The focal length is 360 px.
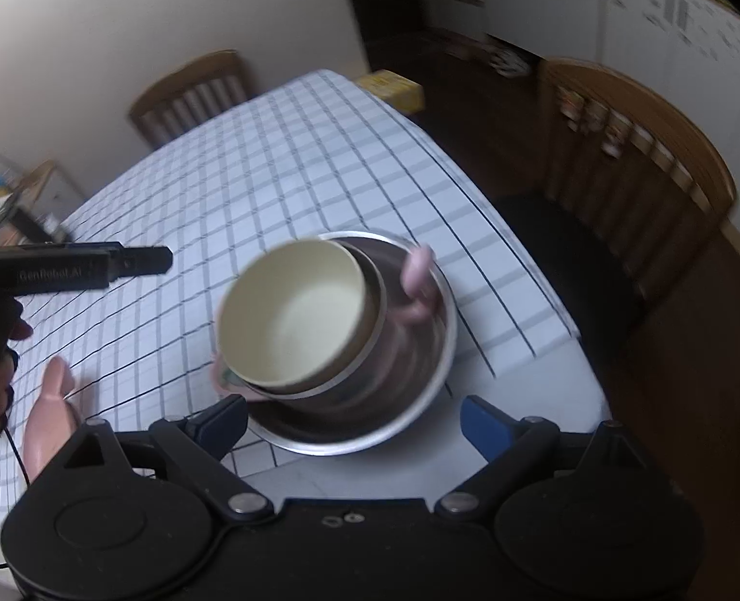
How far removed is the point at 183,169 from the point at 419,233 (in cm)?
45.4

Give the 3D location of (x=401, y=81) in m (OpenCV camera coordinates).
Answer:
(0.128, -0.844, 1.202)

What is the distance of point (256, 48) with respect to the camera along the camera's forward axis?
101.4 cm

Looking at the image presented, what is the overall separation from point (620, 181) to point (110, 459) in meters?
0.806

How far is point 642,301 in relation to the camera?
0.572 metres

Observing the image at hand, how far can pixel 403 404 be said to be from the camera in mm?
232

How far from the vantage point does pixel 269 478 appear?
0.257m

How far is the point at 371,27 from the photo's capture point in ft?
7.676

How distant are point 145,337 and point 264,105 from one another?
19.08 inches

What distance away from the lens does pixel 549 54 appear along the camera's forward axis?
1.572m

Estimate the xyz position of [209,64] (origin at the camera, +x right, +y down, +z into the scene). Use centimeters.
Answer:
(-53.6, -81.8, 95.2)

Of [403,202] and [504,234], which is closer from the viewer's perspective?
[504,234]

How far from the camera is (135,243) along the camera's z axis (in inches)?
18.42

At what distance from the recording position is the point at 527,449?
0.242ft

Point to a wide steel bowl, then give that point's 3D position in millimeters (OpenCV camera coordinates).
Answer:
(411, 412), at (26, 69, 214)

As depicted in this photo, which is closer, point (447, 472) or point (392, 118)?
point (447, 472)

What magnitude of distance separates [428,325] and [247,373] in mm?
124

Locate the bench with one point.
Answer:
(532, 412)

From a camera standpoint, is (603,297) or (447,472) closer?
(447,472)
